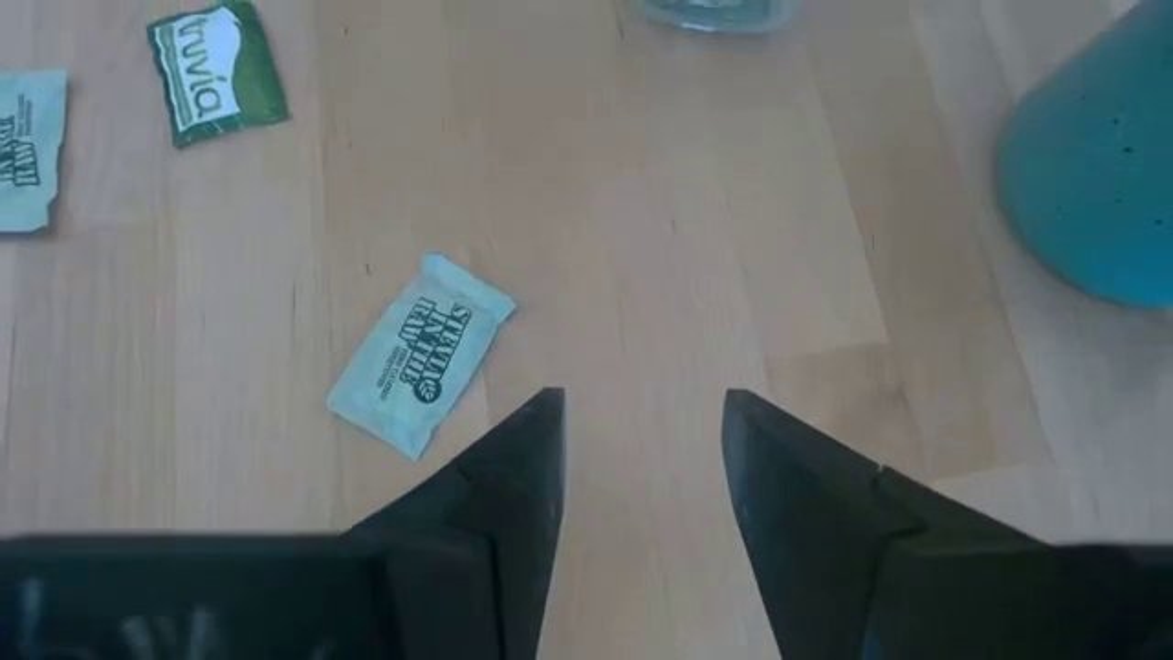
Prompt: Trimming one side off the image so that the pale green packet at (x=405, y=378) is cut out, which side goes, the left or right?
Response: left

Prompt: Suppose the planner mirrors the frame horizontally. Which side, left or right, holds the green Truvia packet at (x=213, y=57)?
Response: right

